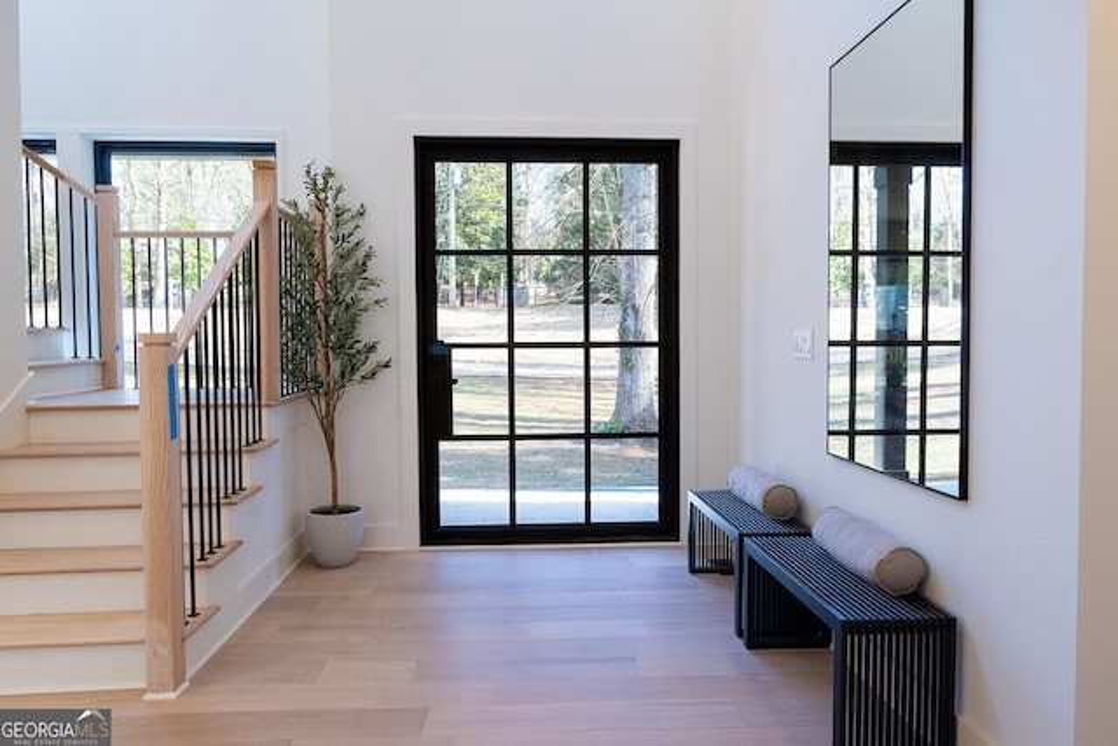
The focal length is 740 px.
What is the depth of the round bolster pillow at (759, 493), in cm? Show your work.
Endpoints: (728, 472), (798, 512)
Actual size: about 34.7 cm
Size in the image = sqrt((798 - 728)^2 + (512 - 472)^2) = 81 px
Distance from the camera = focal length * actual size / size in the image = 740 * 34.7 / 81 = 317.0 cm
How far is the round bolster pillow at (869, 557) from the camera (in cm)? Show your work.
Endpoints: (818, 516), (922, 584)
Actual size: about 38.3 cm
Size in the image = sqrt((922 - 818)^2 + (584 - 516)^2) = 124 px
Distance from the camera = focal length * actual size / size in the image = 740 * 38.3 / 124 = 228.6 cm
